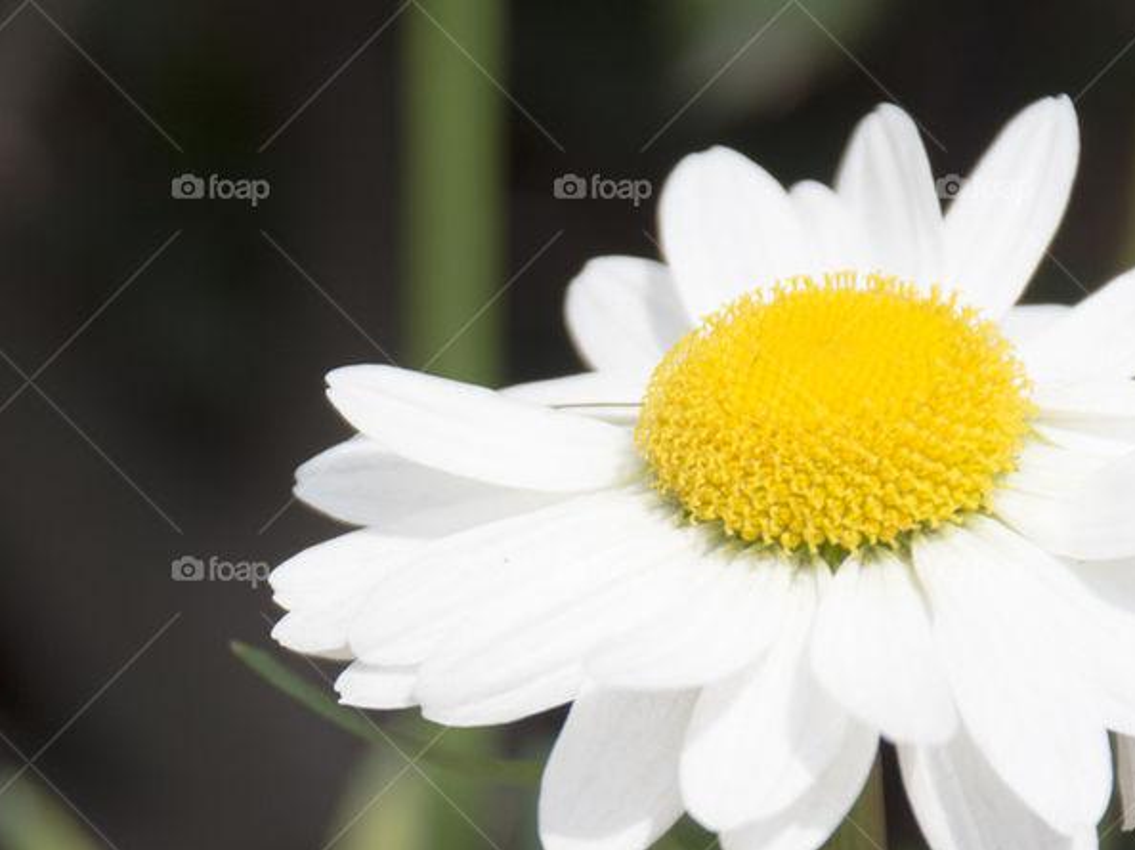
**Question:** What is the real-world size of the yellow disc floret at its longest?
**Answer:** 0.8 inches

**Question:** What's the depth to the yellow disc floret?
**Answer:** 5.6 inches

